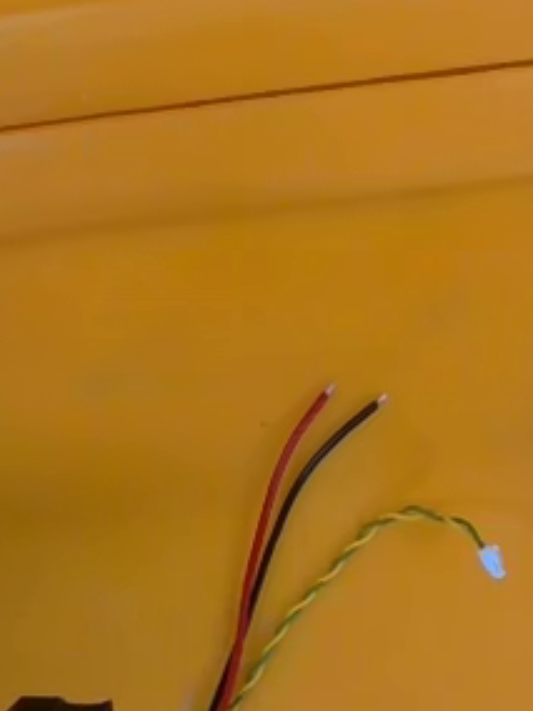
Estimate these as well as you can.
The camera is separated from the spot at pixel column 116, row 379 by 22 cm.
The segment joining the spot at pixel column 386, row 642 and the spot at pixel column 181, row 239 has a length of 11 cm.
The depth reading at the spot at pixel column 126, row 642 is 24 cm.
